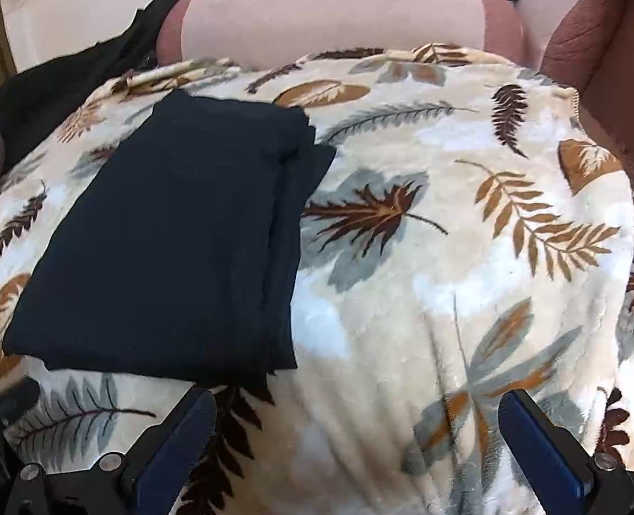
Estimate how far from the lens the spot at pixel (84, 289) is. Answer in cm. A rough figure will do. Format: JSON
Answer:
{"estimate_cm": 20}
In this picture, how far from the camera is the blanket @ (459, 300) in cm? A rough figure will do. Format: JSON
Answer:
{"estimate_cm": 23}
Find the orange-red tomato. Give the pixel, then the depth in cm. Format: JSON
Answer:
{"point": null, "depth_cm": null}
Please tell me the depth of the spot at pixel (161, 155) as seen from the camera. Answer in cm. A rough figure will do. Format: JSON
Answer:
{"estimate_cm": 28}
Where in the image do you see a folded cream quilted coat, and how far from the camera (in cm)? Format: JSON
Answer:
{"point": null, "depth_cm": null}
